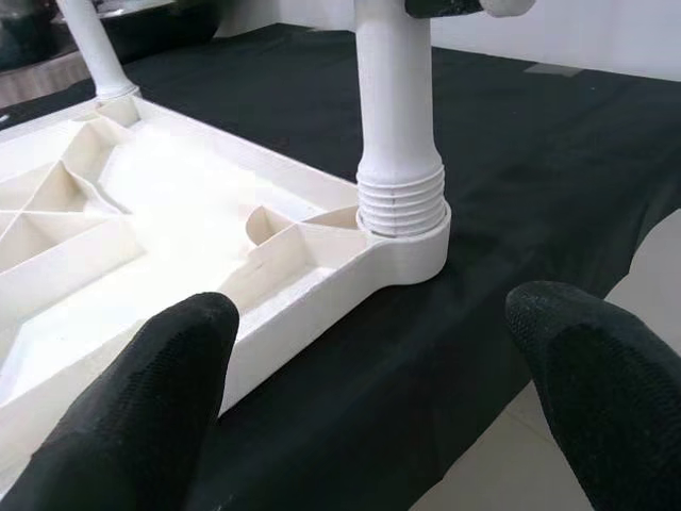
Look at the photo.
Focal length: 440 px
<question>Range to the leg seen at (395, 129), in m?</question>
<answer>0.217</answer>
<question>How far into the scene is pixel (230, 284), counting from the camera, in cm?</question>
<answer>24.4</answer>
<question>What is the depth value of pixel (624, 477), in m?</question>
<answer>0.065</answer>
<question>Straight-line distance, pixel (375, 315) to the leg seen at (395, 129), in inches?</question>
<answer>4.2</answer>
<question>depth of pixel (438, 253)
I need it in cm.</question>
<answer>25.9</answer>
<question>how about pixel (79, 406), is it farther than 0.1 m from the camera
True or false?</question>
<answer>false</answer>
